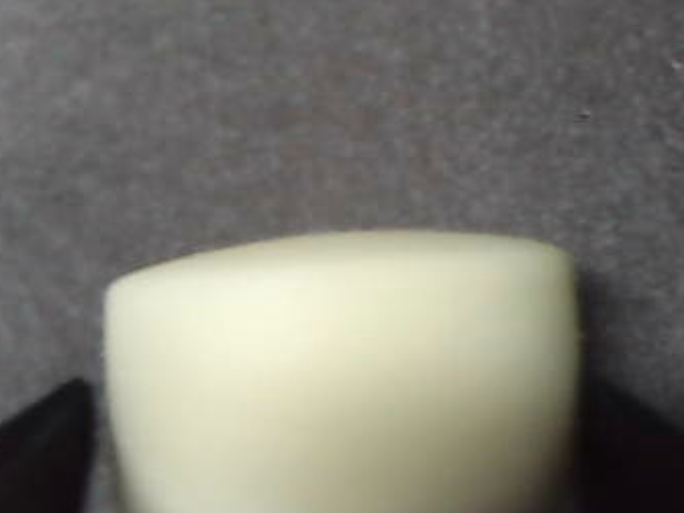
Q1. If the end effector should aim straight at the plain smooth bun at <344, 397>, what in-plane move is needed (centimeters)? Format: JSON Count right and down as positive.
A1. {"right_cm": 0.1, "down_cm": -1.5}

